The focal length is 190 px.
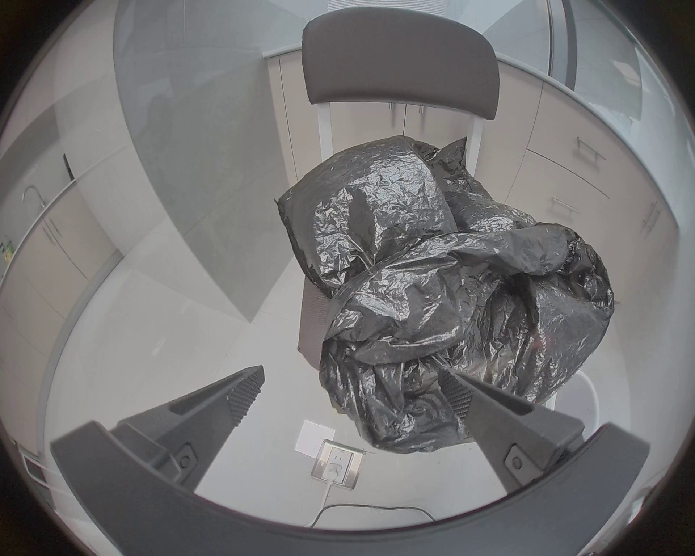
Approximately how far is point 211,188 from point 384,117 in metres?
0.50

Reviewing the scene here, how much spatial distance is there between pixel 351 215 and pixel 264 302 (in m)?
0.65

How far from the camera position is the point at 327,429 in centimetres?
42.5

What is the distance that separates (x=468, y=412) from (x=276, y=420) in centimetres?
57.2

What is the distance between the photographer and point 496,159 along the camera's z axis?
407mm

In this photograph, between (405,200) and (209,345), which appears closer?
(405,200)

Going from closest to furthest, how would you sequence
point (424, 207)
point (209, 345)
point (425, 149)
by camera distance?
1. point (424, 207)
2. point (425, 149)
3. point (209, 345)

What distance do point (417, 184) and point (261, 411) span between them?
0.65 m

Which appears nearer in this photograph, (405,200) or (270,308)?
(405,200)

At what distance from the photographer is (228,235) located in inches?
18.11

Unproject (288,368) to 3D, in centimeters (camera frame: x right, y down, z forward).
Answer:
(-18.5, 28.1, 54.0)

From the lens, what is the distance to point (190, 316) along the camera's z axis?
653 mm

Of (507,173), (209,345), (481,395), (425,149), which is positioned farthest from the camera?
(209,345)

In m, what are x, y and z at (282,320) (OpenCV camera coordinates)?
(-0.236, 0.150, 0.651)

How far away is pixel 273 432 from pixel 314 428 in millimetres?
120

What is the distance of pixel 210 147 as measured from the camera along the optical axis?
32.2 cm

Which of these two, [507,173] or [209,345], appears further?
[209,345]

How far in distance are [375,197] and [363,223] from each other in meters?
0.03

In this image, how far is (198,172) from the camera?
317 millimetres

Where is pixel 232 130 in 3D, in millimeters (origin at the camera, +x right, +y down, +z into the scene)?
(-299, -386, 360)

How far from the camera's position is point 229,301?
1.698 feet

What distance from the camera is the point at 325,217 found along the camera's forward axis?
16.3 cm

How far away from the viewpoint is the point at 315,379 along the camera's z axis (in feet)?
1.71
